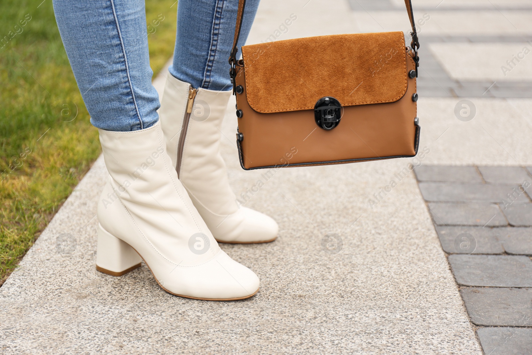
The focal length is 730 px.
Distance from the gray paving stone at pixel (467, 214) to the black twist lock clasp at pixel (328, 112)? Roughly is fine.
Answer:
approx 38 cm
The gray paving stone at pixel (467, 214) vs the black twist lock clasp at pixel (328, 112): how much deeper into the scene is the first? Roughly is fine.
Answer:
My estimate is 25 cm.
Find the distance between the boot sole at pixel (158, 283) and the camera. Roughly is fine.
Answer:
Around 99 cm.
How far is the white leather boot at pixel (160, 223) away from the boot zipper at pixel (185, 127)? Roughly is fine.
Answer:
Estimated: 15 cm.
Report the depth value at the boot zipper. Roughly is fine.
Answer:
Roughly 102 cm from the viewpoint.
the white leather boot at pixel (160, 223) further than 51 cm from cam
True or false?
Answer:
true
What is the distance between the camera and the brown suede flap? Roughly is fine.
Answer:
96 cm, roughly.
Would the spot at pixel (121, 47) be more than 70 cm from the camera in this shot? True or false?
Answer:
true
